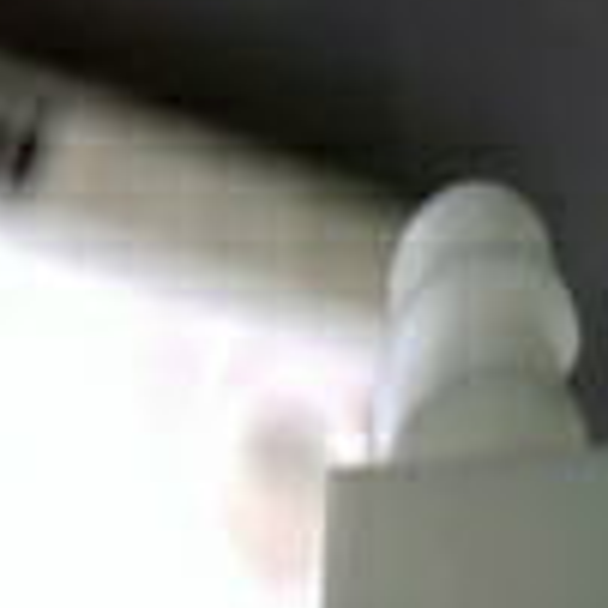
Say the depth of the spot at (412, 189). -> 188 mm
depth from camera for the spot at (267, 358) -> 188 mm
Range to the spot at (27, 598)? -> 212 mm
